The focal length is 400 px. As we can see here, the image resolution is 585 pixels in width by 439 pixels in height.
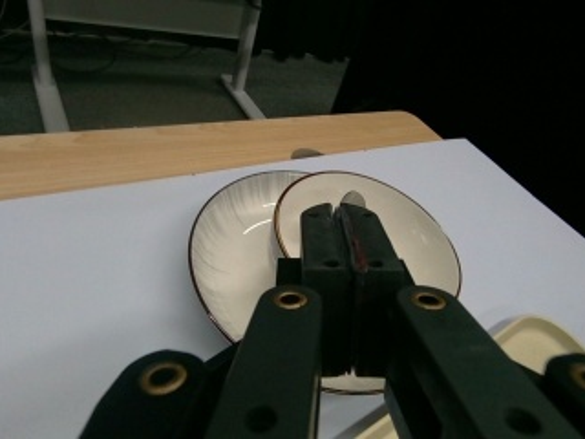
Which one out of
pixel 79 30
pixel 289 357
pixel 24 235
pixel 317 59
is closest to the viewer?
pixel 289 357

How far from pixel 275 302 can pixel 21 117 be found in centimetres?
154.8

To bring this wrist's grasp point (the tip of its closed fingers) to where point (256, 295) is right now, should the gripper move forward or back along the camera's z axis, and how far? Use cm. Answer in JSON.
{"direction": "forward", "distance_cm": 14.6}

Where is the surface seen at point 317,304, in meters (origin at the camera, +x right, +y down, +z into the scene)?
(0.004, 0.015, 0.071)

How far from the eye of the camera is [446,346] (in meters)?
0.060

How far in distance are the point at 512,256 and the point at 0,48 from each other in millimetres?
1897

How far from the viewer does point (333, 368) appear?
0.084 meters

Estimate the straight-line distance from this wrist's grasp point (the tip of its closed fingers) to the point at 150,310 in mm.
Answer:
167

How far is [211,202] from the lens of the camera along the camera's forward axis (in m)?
0.273

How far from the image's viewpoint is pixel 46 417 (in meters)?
0.188

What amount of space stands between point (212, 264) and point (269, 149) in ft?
0.671

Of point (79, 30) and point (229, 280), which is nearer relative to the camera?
point (229, 280)

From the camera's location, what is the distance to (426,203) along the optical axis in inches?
15.86

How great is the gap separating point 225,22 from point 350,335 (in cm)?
172.4

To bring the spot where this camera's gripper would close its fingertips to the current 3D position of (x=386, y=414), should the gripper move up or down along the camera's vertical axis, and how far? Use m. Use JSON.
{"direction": "down", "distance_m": 0.107}

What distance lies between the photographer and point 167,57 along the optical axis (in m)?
1.861

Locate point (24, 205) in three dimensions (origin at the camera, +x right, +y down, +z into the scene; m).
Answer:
(-0.180, -0.009, 0.266)

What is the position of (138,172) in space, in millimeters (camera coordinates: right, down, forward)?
(-135, -41, 348)

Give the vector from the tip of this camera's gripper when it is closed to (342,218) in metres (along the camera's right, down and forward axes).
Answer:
(0.004, -0.008, 0.001)

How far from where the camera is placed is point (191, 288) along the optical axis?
0.259 metres

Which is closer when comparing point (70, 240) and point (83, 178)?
point (70, 240)

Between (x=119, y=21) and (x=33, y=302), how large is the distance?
1479 millimetres

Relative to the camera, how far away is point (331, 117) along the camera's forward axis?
0.520 meters

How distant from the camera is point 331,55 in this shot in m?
2.381

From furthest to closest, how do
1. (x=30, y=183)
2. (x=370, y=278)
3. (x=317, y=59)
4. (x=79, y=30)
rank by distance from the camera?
(x=317, y=59) → (x=79, y=30) → (x=30, y=183) → (x=370, y=278)

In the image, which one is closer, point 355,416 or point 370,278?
point 370,278

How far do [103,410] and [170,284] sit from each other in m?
0.214
